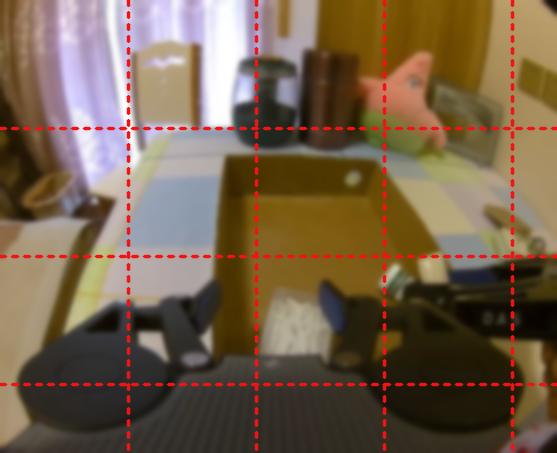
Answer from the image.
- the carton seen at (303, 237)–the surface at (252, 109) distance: 10.4 in.
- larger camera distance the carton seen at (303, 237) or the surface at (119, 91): The surface at (119, 91).
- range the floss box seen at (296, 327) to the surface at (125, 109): 57.0 in.
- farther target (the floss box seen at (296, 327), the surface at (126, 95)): The surface at (126, 95).
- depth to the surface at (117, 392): 1.6 in.
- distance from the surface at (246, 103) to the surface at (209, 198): 7.9 in.
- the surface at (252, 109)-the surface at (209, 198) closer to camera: The surface at (209, 198).
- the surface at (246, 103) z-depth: 17.0 in.
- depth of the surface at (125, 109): 46.0 in.
